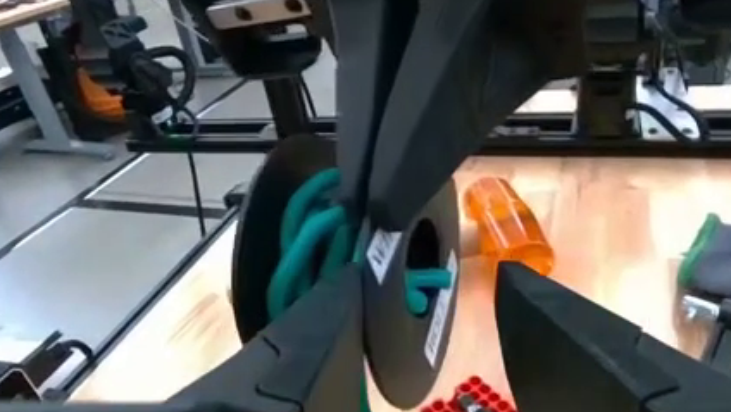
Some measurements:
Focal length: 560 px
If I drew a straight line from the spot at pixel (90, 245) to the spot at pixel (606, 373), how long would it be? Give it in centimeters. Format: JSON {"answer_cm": 251.2}
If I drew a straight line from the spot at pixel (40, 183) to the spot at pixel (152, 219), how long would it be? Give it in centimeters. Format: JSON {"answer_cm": 98.2}
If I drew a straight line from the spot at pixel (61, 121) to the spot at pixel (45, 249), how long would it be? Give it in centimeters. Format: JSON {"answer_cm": 112.6}
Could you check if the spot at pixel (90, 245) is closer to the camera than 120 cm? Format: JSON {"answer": false}
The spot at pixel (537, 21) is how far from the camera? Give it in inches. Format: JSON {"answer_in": 5.6}
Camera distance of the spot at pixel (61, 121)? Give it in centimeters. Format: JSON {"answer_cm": 316.5}
